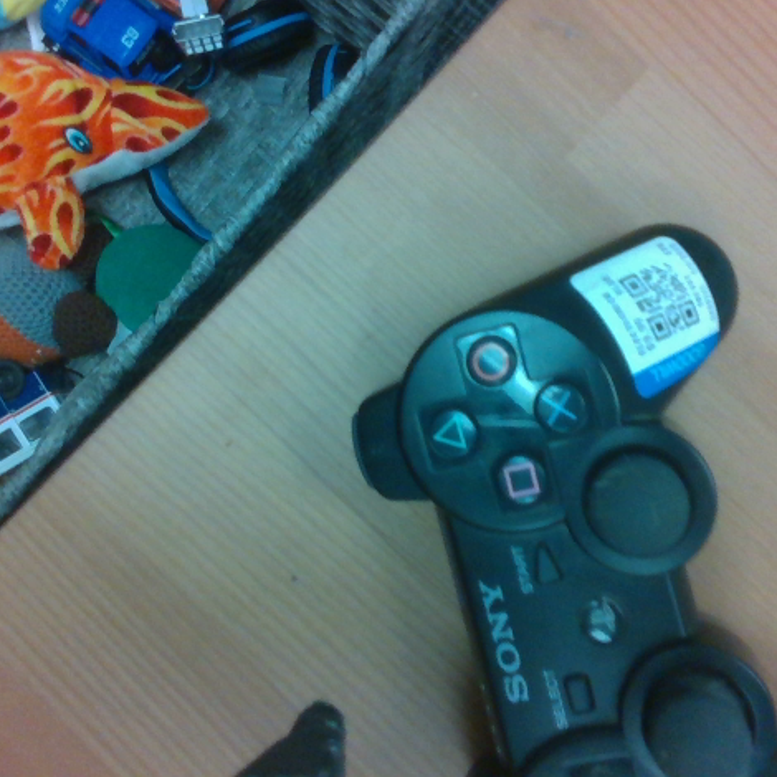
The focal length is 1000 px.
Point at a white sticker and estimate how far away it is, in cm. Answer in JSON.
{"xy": [650, 293], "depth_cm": 21.7}
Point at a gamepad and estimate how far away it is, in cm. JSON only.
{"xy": [576, 505], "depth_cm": 20.4}
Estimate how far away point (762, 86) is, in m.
0.249
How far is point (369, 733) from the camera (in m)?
0.249
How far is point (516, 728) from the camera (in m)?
0.211
